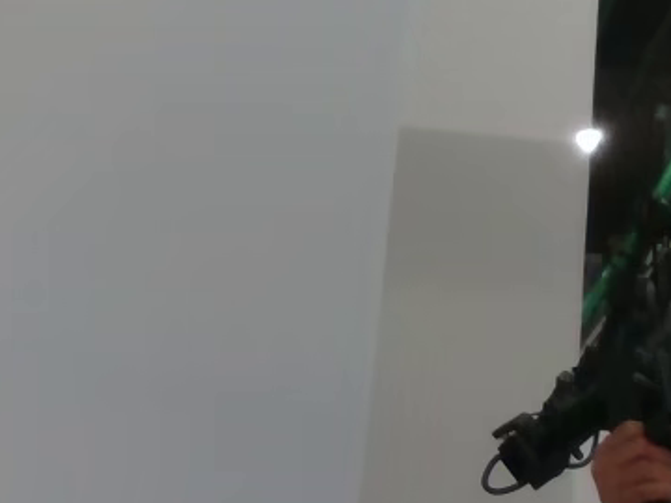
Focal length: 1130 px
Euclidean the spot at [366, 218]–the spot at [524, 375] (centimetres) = 106
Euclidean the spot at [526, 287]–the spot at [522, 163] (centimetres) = 23
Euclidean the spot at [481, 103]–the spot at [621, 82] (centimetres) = 309
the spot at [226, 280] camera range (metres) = 0.89
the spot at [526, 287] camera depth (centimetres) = 197
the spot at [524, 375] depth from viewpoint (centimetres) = 192
